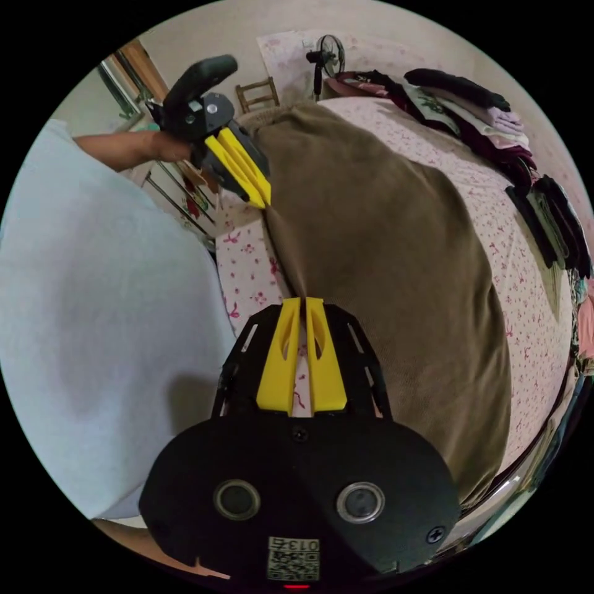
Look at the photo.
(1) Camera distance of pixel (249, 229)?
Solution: ~0.237 metres.
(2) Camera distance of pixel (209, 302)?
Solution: ~0.194 metres.
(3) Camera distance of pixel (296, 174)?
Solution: ~0.228 metres.
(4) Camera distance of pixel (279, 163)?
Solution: ~0.242 metres.
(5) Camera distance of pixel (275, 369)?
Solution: ~0.072 metres.
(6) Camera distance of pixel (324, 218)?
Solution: ~0.205 metres.
